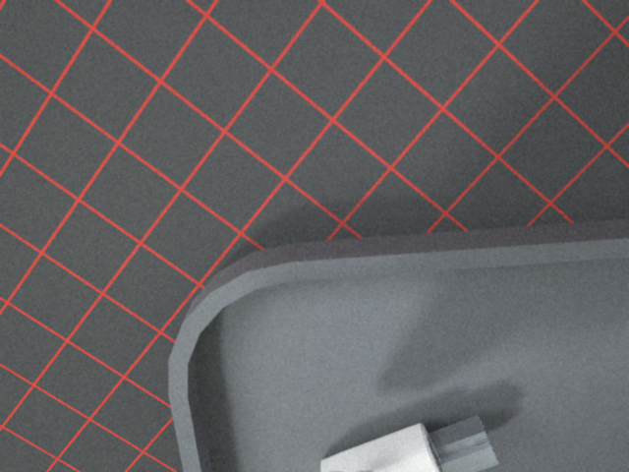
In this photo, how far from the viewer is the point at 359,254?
0.133 m

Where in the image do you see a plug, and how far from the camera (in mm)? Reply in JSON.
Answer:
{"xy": [421, 450], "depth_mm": 147}

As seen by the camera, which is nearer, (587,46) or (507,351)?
(587,46)

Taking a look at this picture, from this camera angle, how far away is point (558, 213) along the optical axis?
141 mm

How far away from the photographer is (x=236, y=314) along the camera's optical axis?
147 millimetres

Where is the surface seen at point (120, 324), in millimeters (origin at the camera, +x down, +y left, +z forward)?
(24, 52, 152)

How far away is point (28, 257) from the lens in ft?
0.476

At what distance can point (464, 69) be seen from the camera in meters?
0.129

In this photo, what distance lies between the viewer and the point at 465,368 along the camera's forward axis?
152mm

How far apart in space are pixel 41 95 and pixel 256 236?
60mm

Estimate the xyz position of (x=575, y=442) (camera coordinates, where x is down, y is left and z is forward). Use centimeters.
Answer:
(5.9, -7.4, 16.0)

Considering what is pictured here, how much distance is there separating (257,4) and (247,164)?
0.036m

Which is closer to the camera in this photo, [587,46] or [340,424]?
[587,46]

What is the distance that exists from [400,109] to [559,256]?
0.164 feet

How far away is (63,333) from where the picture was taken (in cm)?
15.3

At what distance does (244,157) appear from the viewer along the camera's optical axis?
0.447 ft

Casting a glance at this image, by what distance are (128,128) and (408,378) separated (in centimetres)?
9.7
